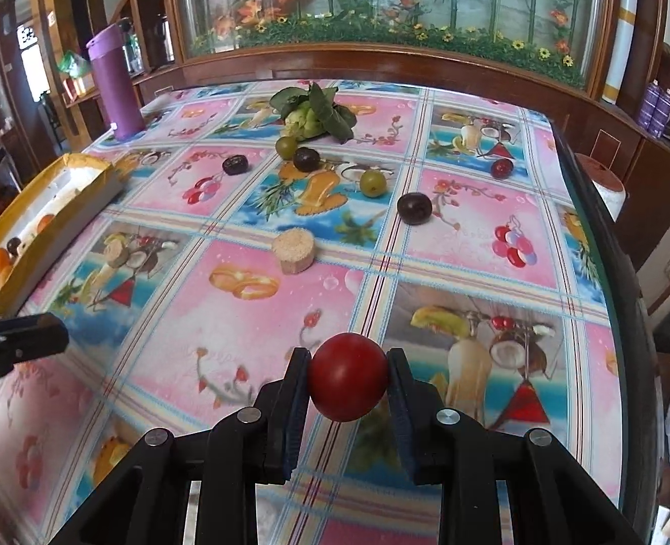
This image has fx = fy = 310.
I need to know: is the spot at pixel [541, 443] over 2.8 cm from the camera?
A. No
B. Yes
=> B
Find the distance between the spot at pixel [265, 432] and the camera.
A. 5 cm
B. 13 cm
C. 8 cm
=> C
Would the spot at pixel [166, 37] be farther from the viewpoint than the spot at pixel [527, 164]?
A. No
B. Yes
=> B
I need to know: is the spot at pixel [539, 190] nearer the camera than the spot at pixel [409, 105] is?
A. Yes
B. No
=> A
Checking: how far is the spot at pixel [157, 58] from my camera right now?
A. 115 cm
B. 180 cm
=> A
